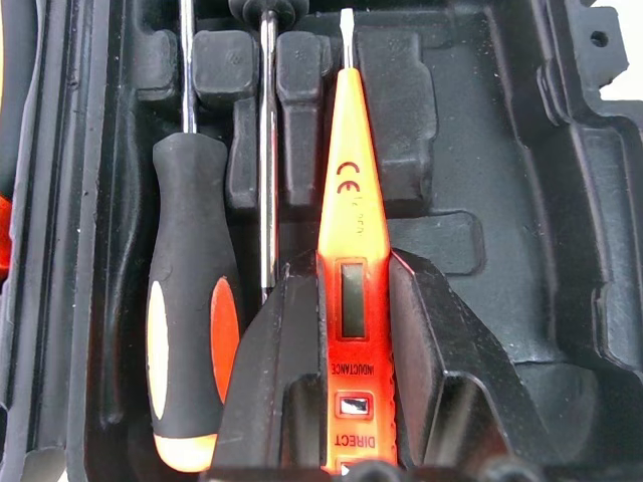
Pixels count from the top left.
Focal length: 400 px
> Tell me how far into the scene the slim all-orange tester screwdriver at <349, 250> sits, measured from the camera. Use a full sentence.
The camera depth at the slim all-orange tester screwdriver at <349, 250> is 9.2 cm.
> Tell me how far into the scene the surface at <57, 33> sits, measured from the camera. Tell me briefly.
The camera depth at the surface at <57, 33> is 10.4 cm.
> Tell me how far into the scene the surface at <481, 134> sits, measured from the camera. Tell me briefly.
The camera depth at the surface at <481, 134> is 12.2 cm.
